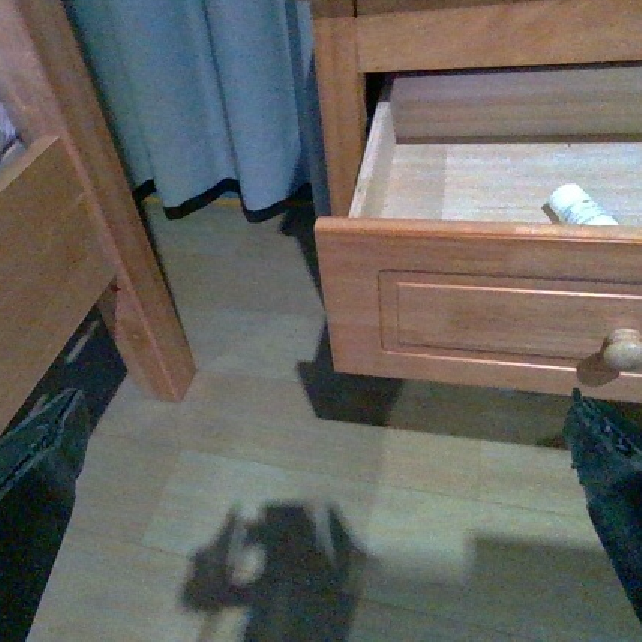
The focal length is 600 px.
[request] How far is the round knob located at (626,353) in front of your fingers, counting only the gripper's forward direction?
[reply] ~7.9 in
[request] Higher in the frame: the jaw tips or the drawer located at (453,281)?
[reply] the drawer located at (453,281)
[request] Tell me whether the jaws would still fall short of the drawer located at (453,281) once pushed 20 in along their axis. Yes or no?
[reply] no
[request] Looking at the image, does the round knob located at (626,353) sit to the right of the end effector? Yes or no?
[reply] yes
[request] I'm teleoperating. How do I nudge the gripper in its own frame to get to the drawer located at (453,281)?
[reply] 4.0 in right, 4.2 in down, 9.4 in forward
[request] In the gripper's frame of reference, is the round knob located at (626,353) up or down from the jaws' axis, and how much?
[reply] 5.2 in down
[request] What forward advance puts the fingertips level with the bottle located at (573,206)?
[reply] ~13.5 in
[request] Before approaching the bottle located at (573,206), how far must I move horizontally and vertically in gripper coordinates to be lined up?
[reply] 8.7 in right, 3.9 in down
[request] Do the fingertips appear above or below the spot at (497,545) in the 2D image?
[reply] above
